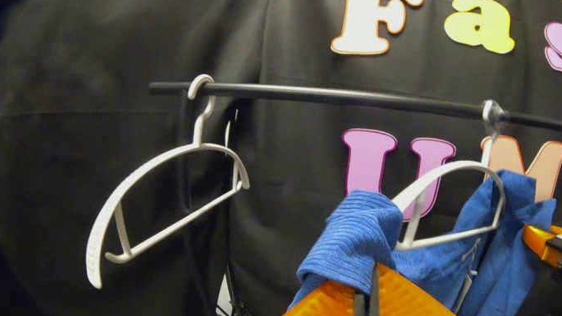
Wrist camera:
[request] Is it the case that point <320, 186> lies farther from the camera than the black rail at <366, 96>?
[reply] yes
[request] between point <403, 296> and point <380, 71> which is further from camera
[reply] point <380, 71>
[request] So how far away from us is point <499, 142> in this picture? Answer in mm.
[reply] 517 millimeters
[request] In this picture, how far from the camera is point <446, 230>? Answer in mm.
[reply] 621 millimeters
